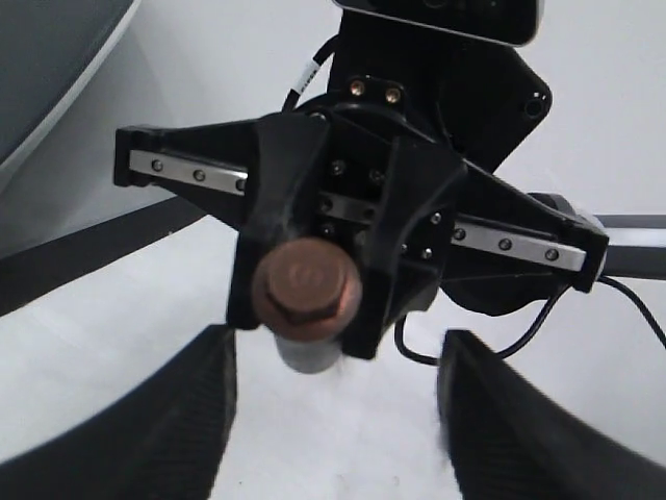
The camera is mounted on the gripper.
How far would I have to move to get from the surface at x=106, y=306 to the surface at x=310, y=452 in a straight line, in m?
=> 0.214m
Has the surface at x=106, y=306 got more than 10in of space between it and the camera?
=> yes
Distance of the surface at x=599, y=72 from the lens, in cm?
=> 54.8cm
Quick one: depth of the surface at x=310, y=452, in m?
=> 0.428m
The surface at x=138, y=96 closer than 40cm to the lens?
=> no
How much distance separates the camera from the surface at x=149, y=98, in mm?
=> 705mm
